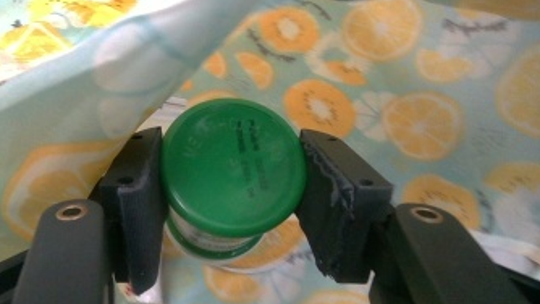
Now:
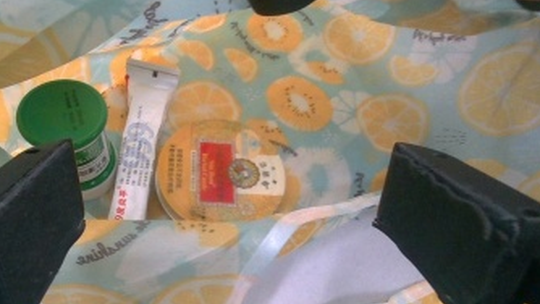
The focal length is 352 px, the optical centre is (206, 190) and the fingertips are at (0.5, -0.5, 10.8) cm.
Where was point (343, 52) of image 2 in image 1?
[364, 48]
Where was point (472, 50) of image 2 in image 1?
[514, 42]
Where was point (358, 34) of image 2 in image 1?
[380, 27]
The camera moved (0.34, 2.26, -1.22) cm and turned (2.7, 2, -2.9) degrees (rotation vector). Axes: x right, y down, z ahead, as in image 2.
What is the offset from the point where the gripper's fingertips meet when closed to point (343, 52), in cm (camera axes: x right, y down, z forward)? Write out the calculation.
Same point in image 1: (364, 48)
Lens distortion: small
With the camera's turn undone = (364, 48) rotated by (-2.7, -2, 2.9) degrees = (353, 76)
Shift in y = 76 - 52 = 24 px
Pixels from centre = 76 - 190 = -114 px
Depth = (focal length · move down - pixels from centre · move ahead) / shift = (352 · 2.26 - (-114) · (-1.22)) / 24 = (795.52 - 139.08) / 24 = 656.44 / 24 = 27.4 cm
Right of the camera ≈ 10.7 cm
Down from the camera ≈ -10.9 cm
From the fingertips = (right, down, depth) - fingertips = (10.7, -10.9, 27.4) - (0.5, -0.5, 10.8) = (10.2, -10.4, 16.6) cm
Between the fingers? no
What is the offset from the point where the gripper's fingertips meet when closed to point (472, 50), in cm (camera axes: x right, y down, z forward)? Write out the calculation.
Same point in image 1: (514, 42)
Lens distortion: small
With the camera's turn undone = (514, 42) rotated by (-2.7, -2, 2.9) degrees = (494, 80)
Shift in y = 80 - 50 = 30 px
Pixels from centre = 80 - 190 = -110 px
Depth = (focal length · move down - pixels from centre · move ahead) / shift = (352 · 2.26 - (-110) · (-1.22)) / 30 = (795.52 - 134.2) / 30 = 661.32 / 30 = 22.0 cm
Right of the camera ≈ 16.8 cm
Down from the camera ≈ -8.9 cm
From the fingertips = (right, down, depth) - fingertips = (16.8, -8.9, 22.0) - (0.5, -0.5, 10.8) = (16.3, -8.4, 11.2) cm
Between the fingers? no
